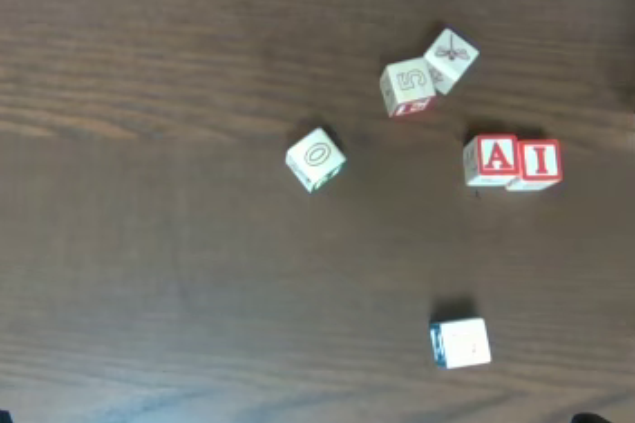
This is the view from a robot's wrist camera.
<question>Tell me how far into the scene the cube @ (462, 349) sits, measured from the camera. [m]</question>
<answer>Approximately 0.392 meters.</answer>
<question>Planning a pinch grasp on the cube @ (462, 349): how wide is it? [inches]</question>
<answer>Somewhere near 1.5 inches.</answer>
